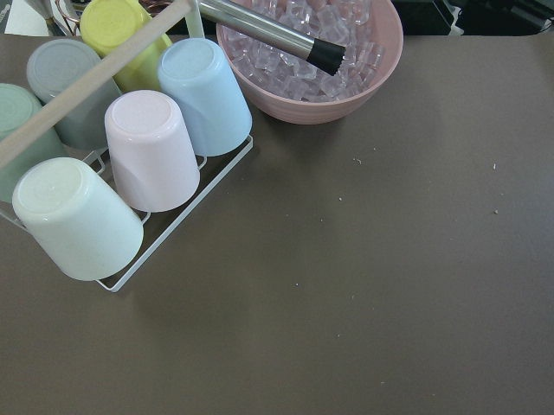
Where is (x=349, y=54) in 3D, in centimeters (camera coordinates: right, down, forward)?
(8.2, -17.7, 46.0)

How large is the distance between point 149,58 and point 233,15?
0.102 metres

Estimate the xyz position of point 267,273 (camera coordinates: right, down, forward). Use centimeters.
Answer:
(-1.1, 6.7, 42.5)

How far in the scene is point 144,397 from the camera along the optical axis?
0.377 meters

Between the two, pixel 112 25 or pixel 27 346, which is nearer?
pixel 112 25

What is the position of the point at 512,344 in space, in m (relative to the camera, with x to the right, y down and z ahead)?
(0.240, 0.138, 0.411)

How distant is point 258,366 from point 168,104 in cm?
25.6

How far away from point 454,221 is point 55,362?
0.439 meters

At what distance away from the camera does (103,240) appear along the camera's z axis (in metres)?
0.301

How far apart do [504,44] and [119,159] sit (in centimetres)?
53.1

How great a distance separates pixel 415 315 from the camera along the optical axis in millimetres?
417

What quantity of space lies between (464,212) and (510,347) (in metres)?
0.149

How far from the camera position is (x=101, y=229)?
0.967 ft

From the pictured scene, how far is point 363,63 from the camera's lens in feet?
1.475

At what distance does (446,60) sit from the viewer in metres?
0.537

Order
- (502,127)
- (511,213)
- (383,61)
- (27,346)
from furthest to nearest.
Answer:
(502,127) → (511,213) → (383,61) → (27,346)

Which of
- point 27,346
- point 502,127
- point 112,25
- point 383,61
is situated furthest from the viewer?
point 502,127

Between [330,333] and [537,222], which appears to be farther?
[537,222]

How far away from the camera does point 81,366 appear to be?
1.259 ft

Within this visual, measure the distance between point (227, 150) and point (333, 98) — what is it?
15.0 centimetres

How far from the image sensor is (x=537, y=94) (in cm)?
52.4

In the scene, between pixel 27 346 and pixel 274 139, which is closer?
pixel 27 346

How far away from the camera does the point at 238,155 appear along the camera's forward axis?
1.519ft
